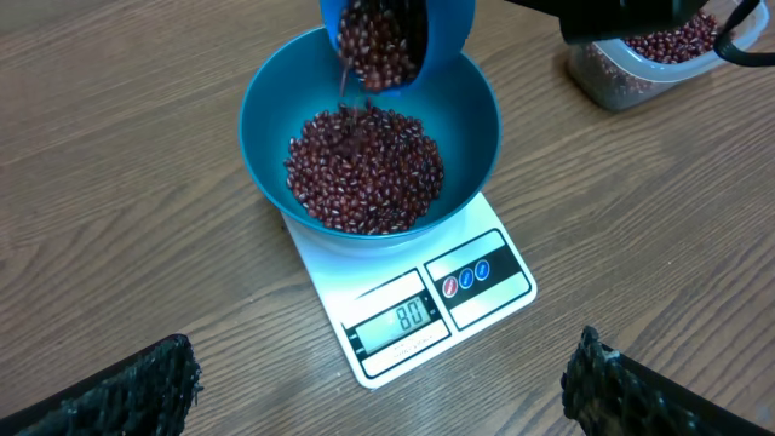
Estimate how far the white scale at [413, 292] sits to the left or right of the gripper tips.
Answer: Right 19 millimeters
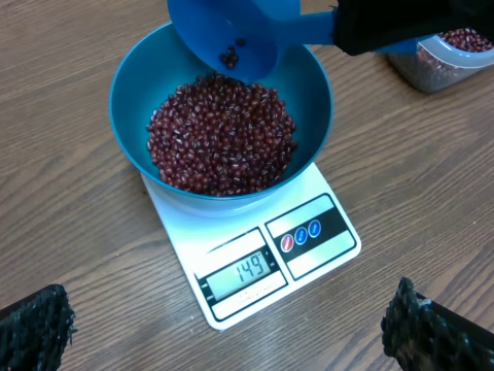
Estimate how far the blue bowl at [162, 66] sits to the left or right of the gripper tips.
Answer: Left 64 millimeters
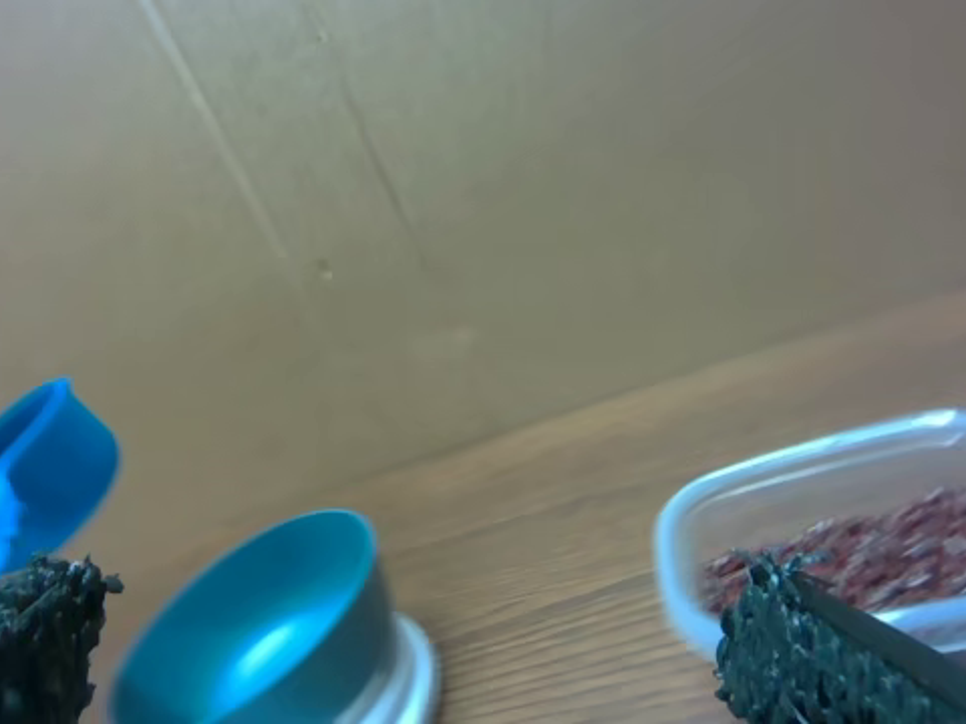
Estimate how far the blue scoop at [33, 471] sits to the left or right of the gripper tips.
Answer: Left 158 millimeters
